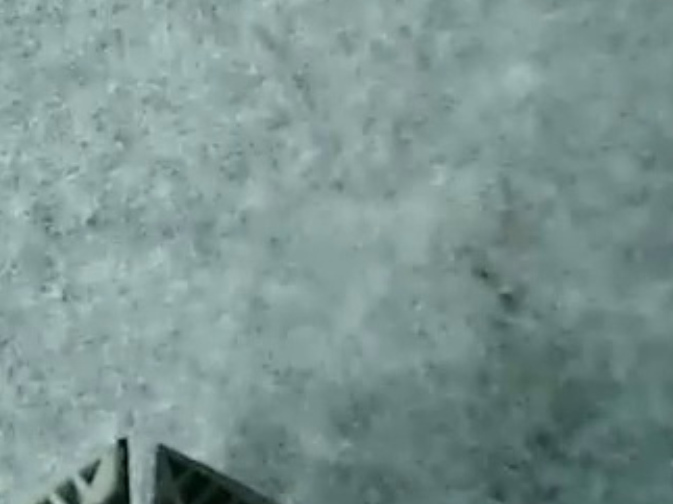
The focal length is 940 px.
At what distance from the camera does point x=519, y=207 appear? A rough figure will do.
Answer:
6 inches
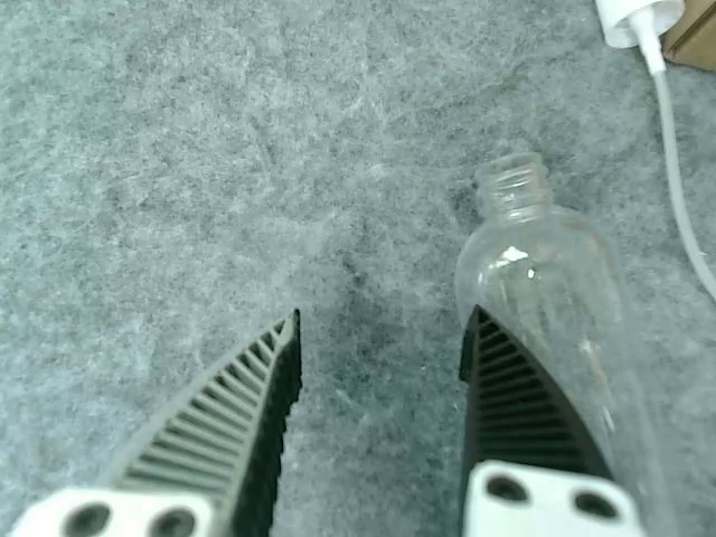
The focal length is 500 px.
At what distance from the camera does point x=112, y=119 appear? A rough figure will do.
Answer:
7 inches
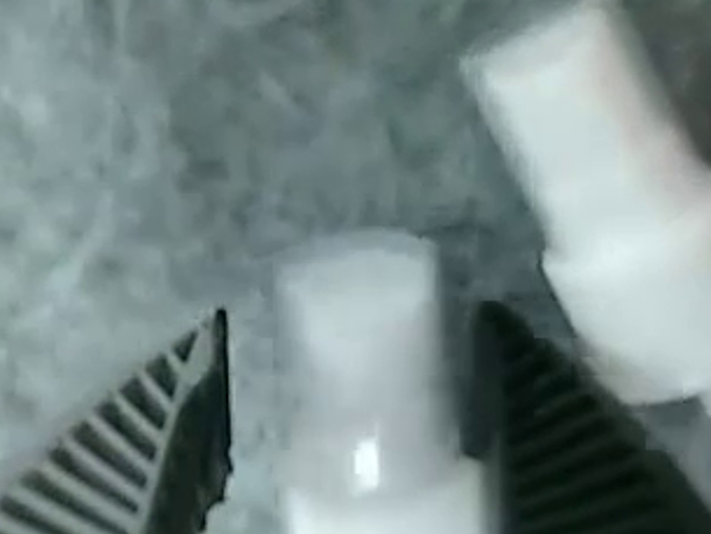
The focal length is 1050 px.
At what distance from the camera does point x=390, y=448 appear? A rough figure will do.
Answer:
5 inches
